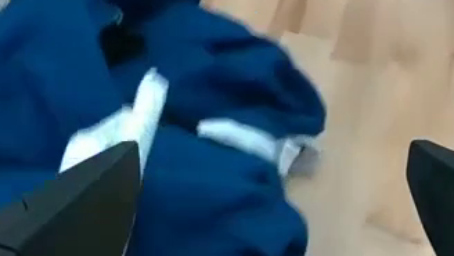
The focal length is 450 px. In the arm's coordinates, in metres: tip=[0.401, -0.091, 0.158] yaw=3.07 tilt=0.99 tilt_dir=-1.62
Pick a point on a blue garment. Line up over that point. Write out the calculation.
Blue garment: pixel (33, 86)
Where the gripper would land: (272, 226)
Gap right in the image ≈ -0.091 m
Gap up in the image ≈ 0.051 m
Image right, in the arm's axes = (cos(yaw), sin(yaw)) = (cos(3.07), sin(3.07)) = (-0.997, 0.072)
Image up, in the arm's axes = (-sin(yaw), cos(yaw)) = (-0.072, -0.997)
Move = gap right × image right + gap up × image up = -0.091 × (-0.997, 0.072) + 0.051 × (-0.072, -0.997) = (0.087, -0.057) m
Target = tip + move = (0.401, -0.091) + (0.087, -0.057) = (0.488, -0.148) m
Length of the move = √(0.087² + (-0.057)²) = 0.104 m
Lined up before the move (within 0.02 m)? 0.104 ≥ 0.02, so no
